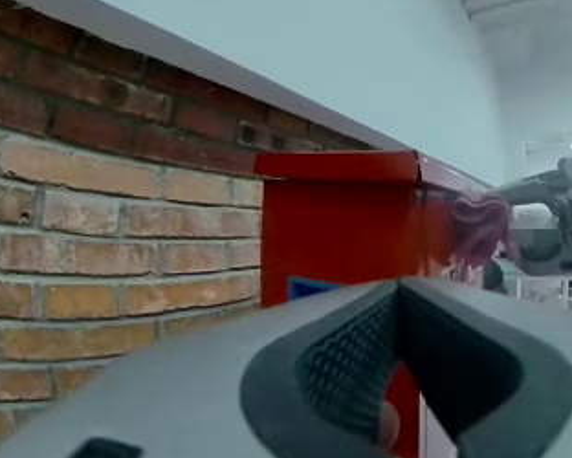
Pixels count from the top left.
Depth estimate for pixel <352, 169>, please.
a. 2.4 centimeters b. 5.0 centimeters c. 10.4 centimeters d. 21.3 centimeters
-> d.
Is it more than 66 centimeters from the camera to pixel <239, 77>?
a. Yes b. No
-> b.
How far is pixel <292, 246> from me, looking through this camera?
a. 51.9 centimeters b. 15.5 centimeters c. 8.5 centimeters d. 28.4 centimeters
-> d.
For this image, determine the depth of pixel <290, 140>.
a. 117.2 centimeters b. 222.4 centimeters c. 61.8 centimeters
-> c.
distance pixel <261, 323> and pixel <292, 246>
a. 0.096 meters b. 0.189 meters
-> b.
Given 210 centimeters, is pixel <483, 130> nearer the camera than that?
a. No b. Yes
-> b.
